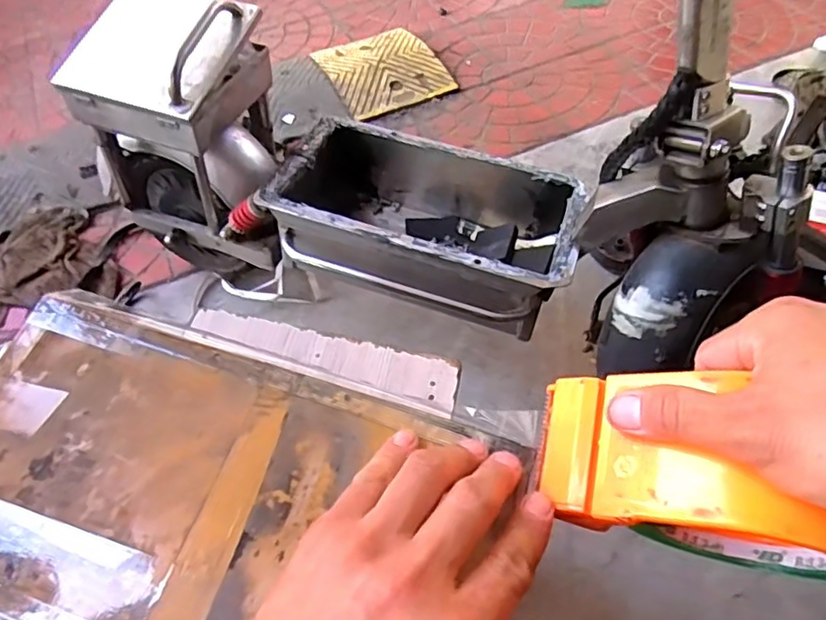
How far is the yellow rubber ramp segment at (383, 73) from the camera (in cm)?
135.2
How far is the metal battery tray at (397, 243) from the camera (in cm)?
80.7
